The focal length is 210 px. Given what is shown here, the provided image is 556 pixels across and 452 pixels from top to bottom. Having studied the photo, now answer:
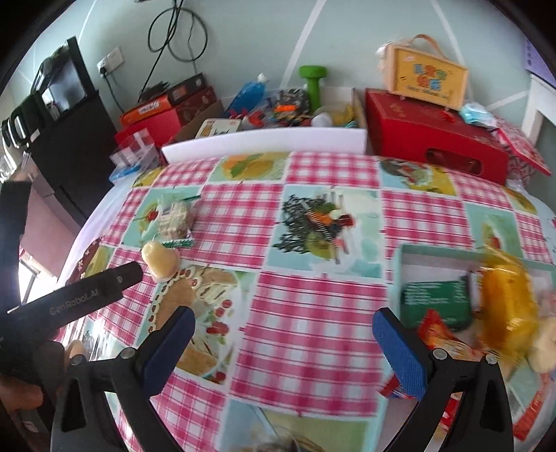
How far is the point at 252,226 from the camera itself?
9.78 inches

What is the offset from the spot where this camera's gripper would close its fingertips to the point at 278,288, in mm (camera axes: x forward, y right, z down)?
(72, -4, 4)

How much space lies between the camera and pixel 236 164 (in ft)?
1.034

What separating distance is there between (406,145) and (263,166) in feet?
0.863

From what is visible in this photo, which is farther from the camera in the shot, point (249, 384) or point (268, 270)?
point (268, 270)

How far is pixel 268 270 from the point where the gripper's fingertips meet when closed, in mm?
86

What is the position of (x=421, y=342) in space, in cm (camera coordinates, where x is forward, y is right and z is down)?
(7.0, 5.9, 4.1)

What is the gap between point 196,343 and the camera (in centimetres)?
17.8

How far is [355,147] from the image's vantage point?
304mm

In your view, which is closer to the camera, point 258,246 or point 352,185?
point 258,246

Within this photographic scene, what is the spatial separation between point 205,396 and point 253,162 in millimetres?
311

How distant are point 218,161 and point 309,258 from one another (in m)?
0.236

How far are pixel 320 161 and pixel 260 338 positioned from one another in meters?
0.243

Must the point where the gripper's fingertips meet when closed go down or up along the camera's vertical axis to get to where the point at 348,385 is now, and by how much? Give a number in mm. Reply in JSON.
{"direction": "down", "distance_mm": 77}

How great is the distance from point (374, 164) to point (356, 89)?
0.370 meters

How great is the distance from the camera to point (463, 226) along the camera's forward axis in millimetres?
196

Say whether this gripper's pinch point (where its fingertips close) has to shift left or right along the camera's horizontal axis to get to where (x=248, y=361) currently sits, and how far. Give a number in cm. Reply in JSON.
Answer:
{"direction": "left", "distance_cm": 3.0}

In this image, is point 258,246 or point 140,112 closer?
point 258,246

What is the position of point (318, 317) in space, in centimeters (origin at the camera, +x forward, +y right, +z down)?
(18.0, 3.2, 6.3)

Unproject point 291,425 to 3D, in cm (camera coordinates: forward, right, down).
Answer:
(12.7, 0.8, 14.4)

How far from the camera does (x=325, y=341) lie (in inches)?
6.55

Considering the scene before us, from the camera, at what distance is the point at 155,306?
0.206 metres

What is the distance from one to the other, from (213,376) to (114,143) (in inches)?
29.90

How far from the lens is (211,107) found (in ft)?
1.708

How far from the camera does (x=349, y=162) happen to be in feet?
0.913

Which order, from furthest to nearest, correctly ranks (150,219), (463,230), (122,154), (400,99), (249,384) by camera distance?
1. (122,154)
2. (400,99)
3. (150,219)
4. (463,230)
5. (249,384)

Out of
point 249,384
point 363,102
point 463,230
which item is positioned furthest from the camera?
point 363,102
